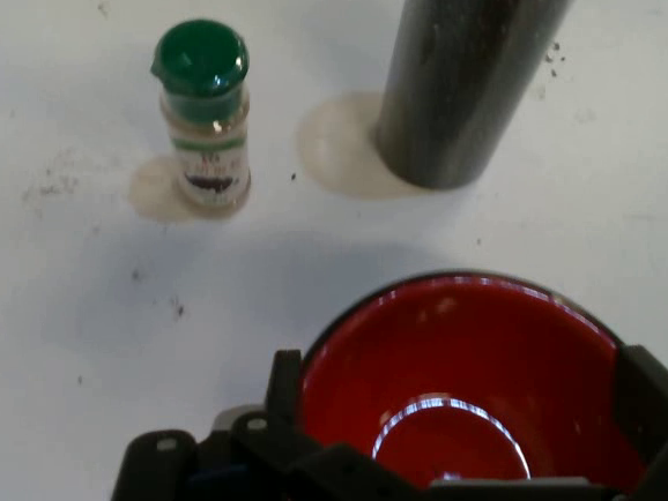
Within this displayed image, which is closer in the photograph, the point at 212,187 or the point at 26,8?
the point at 212,187

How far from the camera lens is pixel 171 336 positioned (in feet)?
1.100

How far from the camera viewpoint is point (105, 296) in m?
0.342

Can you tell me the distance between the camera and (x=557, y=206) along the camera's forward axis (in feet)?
1.245

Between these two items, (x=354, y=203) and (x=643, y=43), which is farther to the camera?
(x=643, y=43)

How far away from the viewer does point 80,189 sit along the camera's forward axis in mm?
365

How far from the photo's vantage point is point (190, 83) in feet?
0.893

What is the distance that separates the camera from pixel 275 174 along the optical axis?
37.6 centimetres

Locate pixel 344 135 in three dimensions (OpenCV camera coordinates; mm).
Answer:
(6, -64, 390)

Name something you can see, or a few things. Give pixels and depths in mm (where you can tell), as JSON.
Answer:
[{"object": "red bowl", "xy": [474, 331], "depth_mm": 307}, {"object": "small spice bottle", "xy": [203, 122], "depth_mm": 291}, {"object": "tall clear jar", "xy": [467, 65]}]

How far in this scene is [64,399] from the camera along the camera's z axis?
0.320 meters

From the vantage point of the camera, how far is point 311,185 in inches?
14.77

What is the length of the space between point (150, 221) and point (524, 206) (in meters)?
0.198

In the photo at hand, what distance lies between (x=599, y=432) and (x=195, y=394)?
17.7 cm

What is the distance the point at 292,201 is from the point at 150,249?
0.077 metres

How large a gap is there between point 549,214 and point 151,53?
0.791 feet

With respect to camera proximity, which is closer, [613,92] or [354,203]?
[354,203]

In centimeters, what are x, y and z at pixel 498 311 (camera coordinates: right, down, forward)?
(7.0, 2.6, 29.7)
